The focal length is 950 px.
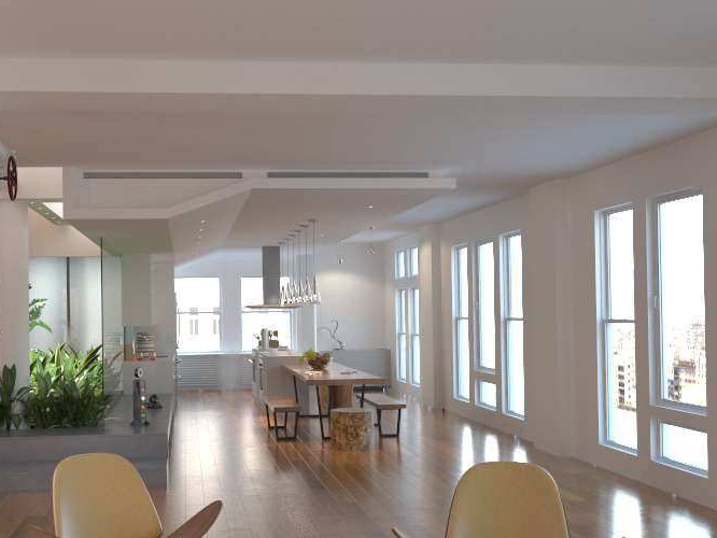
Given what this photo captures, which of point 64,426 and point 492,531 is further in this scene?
point 64,426

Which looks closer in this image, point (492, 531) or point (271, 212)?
point (492, 531)

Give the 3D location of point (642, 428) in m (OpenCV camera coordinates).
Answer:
(2.33, 1.32, 8.02)

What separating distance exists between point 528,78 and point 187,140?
263 centimetres

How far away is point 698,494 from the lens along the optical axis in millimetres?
7172

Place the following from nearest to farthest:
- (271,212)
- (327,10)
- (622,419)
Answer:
1. (327,10)
2. (622,419)
3. (271,212)

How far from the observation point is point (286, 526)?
6.38 metres

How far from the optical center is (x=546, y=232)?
974 cm

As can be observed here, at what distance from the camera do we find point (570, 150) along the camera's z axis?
7.77 metres

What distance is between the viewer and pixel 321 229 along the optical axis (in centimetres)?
1258

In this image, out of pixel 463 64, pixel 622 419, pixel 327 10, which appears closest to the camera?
pixel 327 10

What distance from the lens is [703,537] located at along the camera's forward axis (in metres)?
6.11

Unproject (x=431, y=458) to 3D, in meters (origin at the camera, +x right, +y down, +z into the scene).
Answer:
(0.70, 1.85, 9.32)

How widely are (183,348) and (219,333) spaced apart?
28.8 inches

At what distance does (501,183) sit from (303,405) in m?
5.01

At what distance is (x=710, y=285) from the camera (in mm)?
7021

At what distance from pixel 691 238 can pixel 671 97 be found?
2154 millimetres

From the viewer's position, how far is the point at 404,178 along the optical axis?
8.48m

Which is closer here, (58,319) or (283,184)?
(283,184)

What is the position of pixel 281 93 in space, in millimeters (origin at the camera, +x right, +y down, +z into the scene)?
(-416, -945, 5143)

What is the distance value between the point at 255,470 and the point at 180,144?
3.22m

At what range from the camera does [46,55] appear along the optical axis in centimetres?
486

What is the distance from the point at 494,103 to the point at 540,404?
5026 mm
